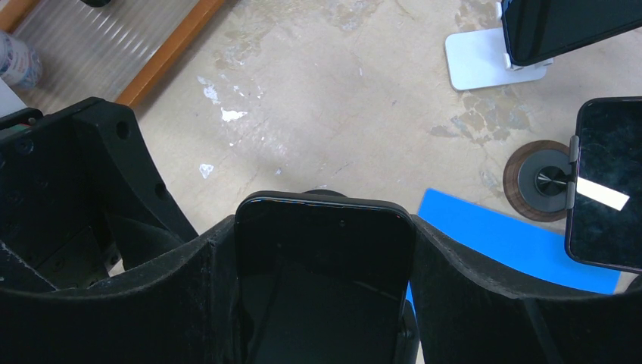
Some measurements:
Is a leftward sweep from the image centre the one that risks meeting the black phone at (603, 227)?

No.

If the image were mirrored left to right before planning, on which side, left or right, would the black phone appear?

Left.

